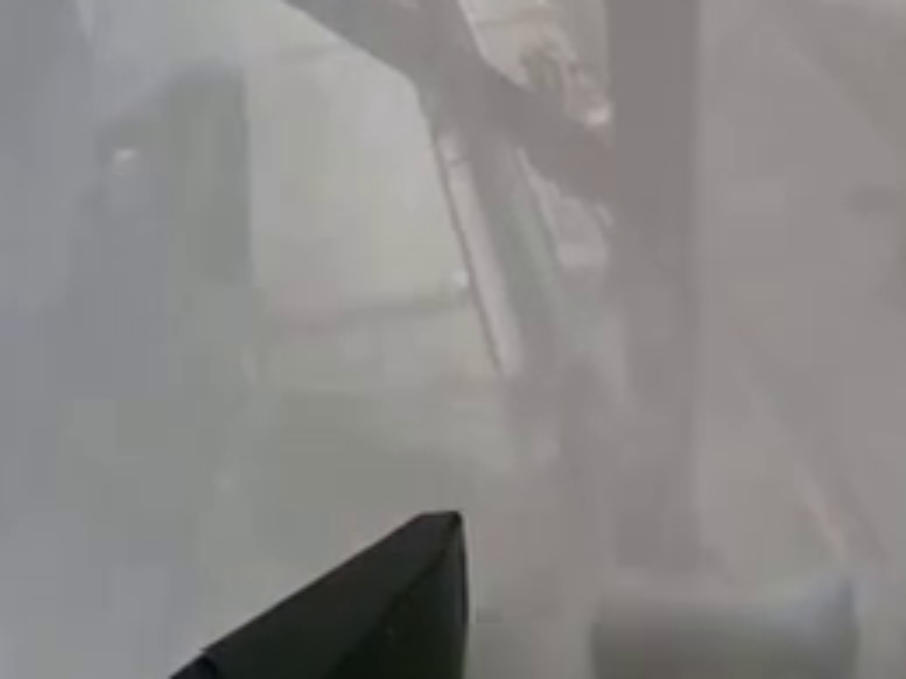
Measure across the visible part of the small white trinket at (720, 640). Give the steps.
True size ≈ 2.5 cm
Edge pixels: (591, 649), (857, 631)
Apparent size = sqrt((857 - 591)^2 + (649 - 631)^2) = 267 px
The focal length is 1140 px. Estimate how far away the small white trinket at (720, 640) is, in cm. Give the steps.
Depth = focal length * true size / apparent size = 1140 * 2.5 / 267 = 10.7 cm
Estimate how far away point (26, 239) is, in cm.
16.2
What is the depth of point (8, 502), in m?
0.12
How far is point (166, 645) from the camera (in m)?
0.11
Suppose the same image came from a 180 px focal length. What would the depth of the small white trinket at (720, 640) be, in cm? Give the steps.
Depth = focal length * true size / apparent size = 180 * 2.5 / 267 = 1.7 cm
